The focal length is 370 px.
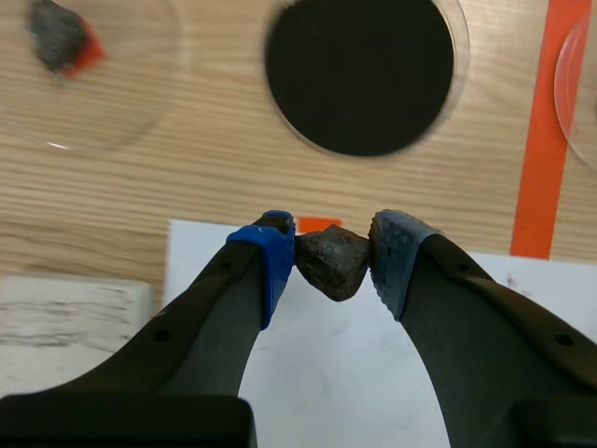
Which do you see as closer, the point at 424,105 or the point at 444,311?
the point at 444,311

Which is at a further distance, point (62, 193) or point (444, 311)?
point (62, 193)

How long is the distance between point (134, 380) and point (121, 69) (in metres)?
0.14

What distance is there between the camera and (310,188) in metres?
0.17

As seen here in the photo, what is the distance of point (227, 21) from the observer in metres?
0.16

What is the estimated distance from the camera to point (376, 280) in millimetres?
132

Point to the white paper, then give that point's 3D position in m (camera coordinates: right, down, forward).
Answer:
(308, 373), at (0.003, 0.067, 0.172)

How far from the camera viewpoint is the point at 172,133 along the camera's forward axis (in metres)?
0.16

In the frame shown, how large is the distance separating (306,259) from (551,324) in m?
0.07

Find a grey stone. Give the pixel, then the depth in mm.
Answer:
(58, 36), 139 mm

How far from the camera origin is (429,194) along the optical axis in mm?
169

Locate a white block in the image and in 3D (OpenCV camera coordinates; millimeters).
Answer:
(65, 318), at (-99, 37, 152)

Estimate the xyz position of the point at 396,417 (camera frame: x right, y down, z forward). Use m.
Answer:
(0.046, 0.090, 0.176)

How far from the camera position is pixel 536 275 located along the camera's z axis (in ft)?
0.57

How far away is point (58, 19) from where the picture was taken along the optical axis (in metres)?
0.14

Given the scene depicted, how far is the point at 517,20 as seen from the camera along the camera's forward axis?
16.5 centimetres

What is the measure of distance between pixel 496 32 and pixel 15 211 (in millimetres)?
231

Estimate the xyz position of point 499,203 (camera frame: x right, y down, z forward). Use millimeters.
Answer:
(93, -13, 171)

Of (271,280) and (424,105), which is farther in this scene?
(424,105)

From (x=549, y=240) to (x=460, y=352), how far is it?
116 millimetres
